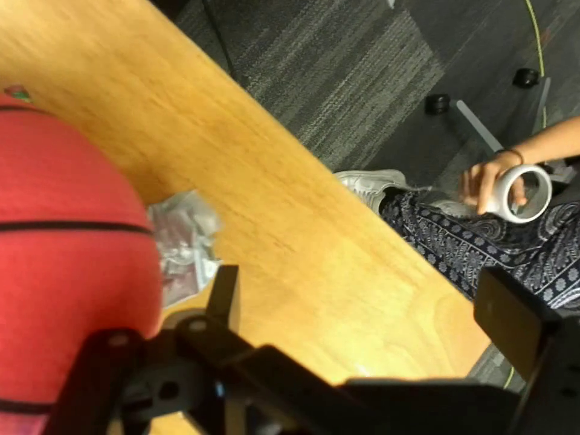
[INFO] the crumpled wrapper at (183,241) z distance from camera: 19.3 cm
[INFO] pixel (42,170) z distance from camera: 10.9 cm
[INFO] pixel (528,367) z distance from camera: 12.8 cm
[INFO] pixel (391,64) z distance from camera: 129.4 cm
[INFO] pixel (492,120) z distance from camera: 154.2 cm
[INFO] pixel (260,30) z distance from camera: 109.3 cm
